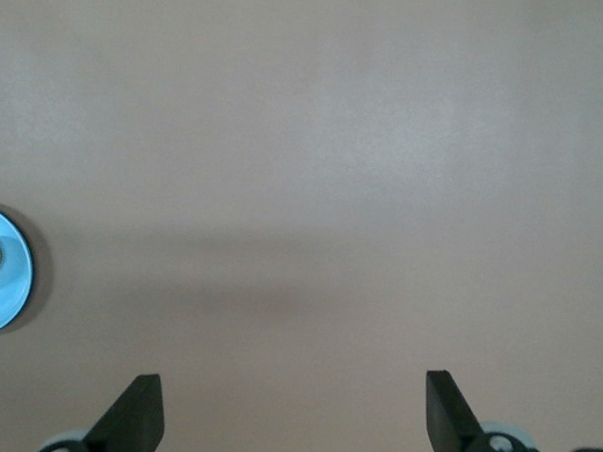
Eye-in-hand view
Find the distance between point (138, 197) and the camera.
Around 65.1 cm
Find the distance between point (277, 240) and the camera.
Around 64.3 cm
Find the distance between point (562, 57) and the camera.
Around 58.3 cm
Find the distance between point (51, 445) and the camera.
Around 10.9 cm
